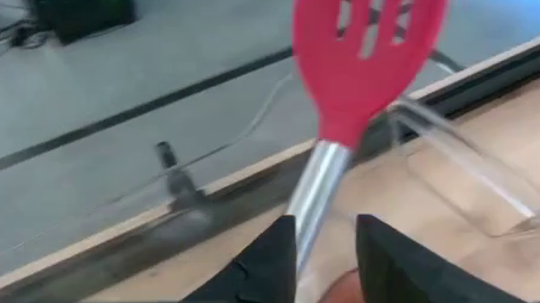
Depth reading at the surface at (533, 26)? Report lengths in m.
1.84
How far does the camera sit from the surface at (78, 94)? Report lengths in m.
2.00
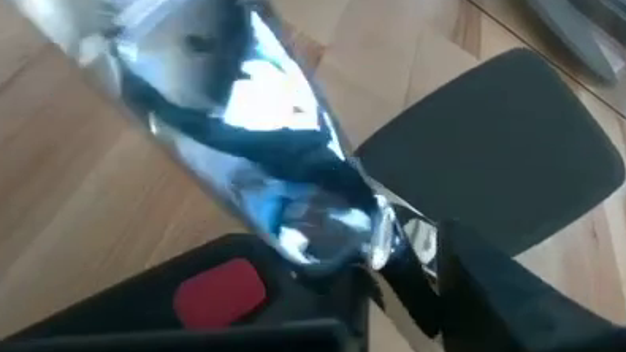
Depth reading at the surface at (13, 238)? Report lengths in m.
0.13
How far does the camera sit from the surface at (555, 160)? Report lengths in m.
0.20
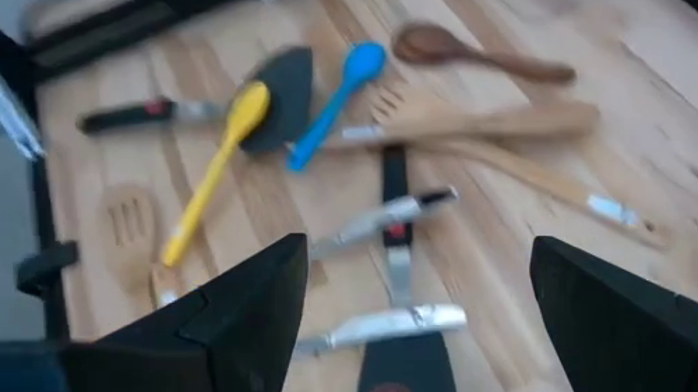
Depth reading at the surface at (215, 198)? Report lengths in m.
0.47
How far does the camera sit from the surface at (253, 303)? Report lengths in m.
0.07
